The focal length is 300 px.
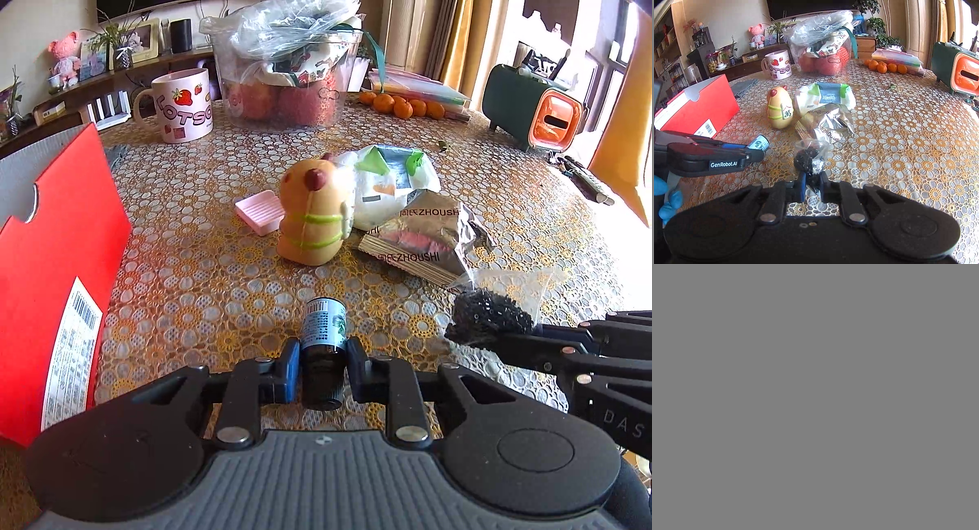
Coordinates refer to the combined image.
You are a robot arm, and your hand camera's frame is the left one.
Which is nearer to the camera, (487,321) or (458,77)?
(487,321)

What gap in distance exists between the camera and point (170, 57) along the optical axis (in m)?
1.19

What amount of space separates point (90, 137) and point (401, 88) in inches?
19.82

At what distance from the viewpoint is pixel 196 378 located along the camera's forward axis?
8.2 cm

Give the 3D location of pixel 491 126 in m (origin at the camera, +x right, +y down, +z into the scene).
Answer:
(0.349, -0.301, 0.512)

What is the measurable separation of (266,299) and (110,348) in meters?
0.11

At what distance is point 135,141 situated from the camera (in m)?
0.37

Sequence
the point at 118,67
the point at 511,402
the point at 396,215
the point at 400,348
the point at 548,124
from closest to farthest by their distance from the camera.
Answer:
the point at 511,402 → the point at 400,348 → the point at 396,215 → the point at 548,124 → the point at 118,67

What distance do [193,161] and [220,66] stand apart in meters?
0.15

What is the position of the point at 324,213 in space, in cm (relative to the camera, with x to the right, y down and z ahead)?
(0.1, -3.5, 18.3)

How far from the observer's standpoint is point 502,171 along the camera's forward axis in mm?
371

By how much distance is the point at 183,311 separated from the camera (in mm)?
185

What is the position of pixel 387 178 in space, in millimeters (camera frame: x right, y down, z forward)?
(54, -77, 240)

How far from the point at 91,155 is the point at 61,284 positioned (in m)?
0.10

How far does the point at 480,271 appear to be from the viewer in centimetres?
22.3

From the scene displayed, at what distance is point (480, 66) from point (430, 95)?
126.0cm

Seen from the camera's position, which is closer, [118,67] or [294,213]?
[294,213]

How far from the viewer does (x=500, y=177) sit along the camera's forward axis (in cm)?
35.6

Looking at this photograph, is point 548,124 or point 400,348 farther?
point 548,124

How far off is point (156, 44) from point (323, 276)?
189.8 centimetres

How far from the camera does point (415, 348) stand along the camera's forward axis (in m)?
0.18

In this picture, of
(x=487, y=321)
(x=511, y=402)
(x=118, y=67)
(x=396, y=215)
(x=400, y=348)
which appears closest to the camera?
(x=511, y=402)

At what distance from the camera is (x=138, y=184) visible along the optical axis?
0.29 m
